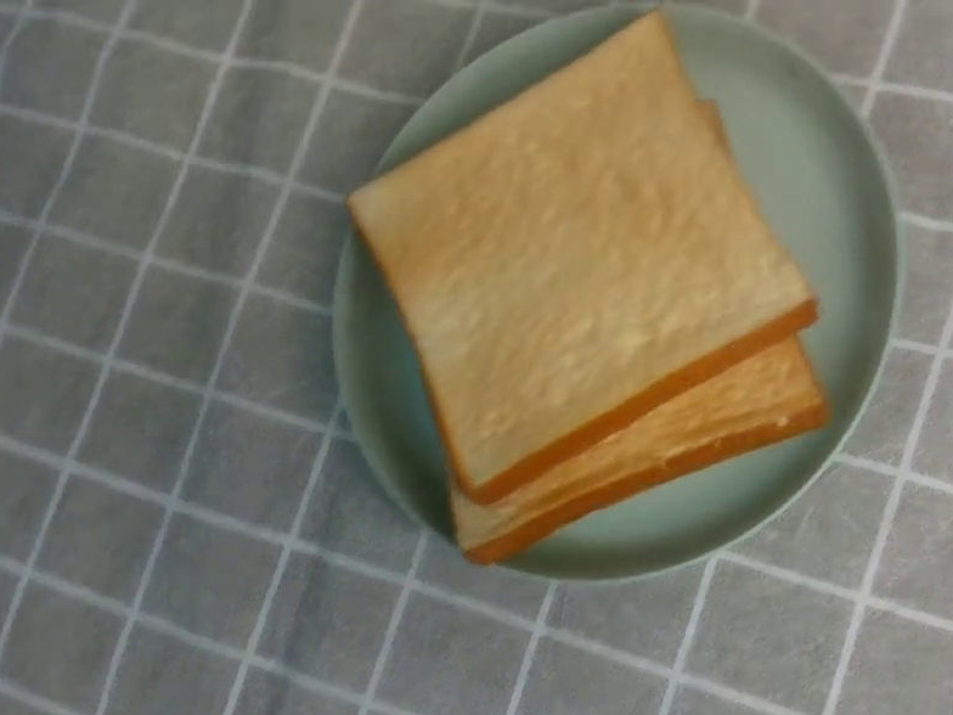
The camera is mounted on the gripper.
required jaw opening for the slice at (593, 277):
0.111 m
